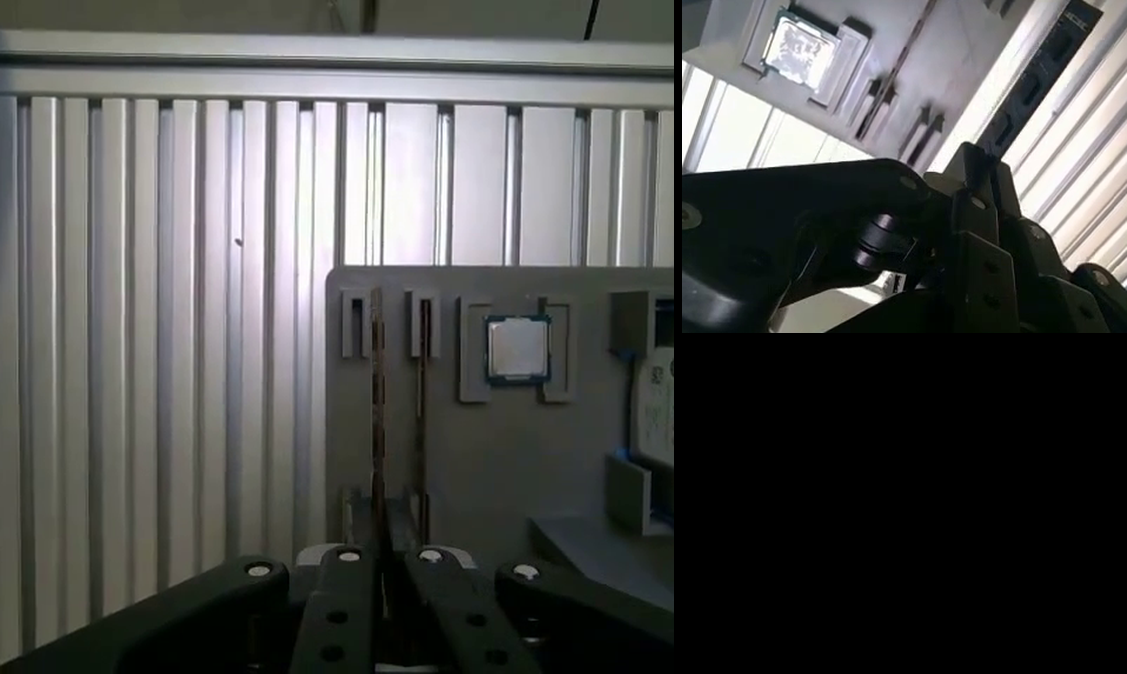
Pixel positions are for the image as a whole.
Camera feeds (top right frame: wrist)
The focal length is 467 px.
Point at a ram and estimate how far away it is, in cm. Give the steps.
Pixel: (1041, 72)
Edge pixels: (989, 152), (1089, 3)
Size in pixels = sqrt((1089 - 989)^2 + (152 - 3)^2) = 179 px
Physical size ≈ 5.4 cm
Depth = focal length * physical size / size in pixels = 467 * 5.4 / 179 = 14.1 cm
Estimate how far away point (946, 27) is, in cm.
27.6
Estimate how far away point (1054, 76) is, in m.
0.136
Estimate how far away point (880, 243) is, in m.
0.106
